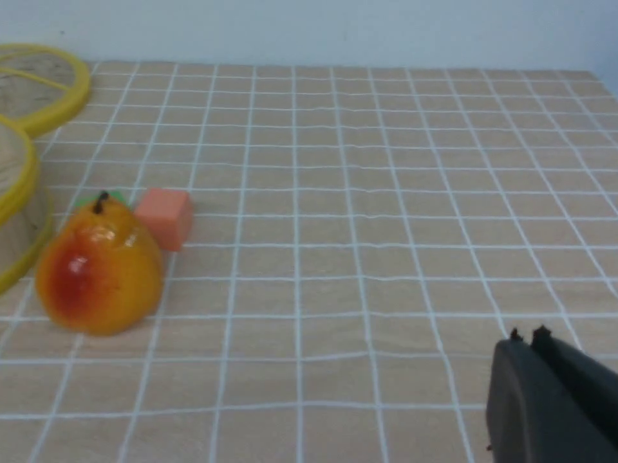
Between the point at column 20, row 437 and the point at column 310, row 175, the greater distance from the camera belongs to the point at column 310, row 175.
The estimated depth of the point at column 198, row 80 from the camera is 732 mm.
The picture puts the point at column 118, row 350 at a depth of 379 mm.
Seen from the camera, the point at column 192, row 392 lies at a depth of 354 mm.
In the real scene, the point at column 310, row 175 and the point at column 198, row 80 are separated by 257 mm, point to point.
